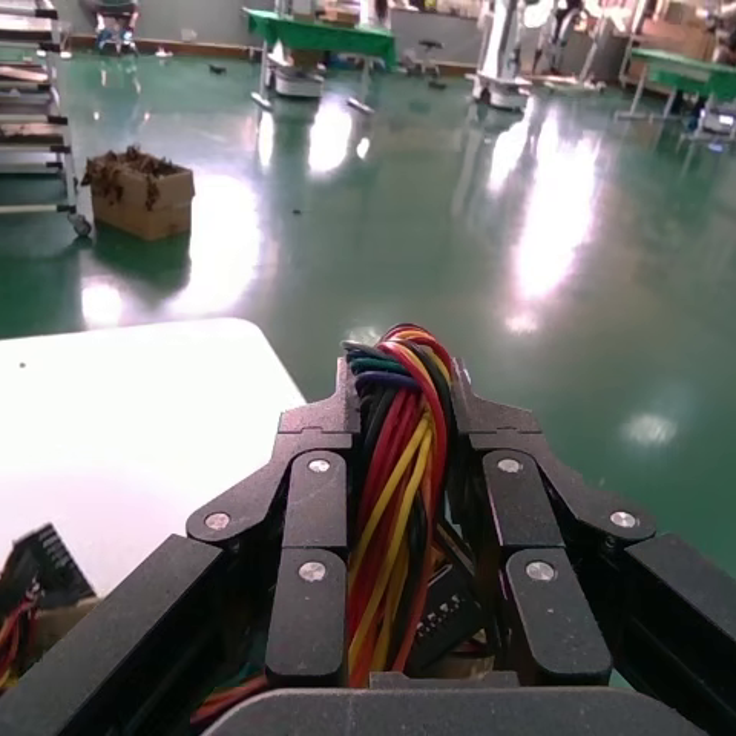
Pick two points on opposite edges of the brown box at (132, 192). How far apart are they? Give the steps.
Real span ≈ 47.1 cm
Opposite edges: (87, 177), (190, 212)
Apparent span = √((190 − 87)² + (212 − 177)²) = 109 px
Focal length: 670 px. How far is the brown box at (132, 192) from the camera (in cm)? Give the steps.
Depth = focal length × real span ÷ apparent span = 670 × 47.1 ÷ 109 = 289.5 cm
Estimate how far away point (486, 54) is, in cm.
682.7
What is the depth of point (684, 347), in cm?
298.8
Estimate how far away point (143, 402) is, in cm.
89.6
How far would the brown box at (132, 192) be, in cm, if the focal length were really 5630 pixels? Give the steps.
Depth = focal length × real span ÷ apparent span = 5630 × 47.1 ÷ 109 = 2432.8 cm
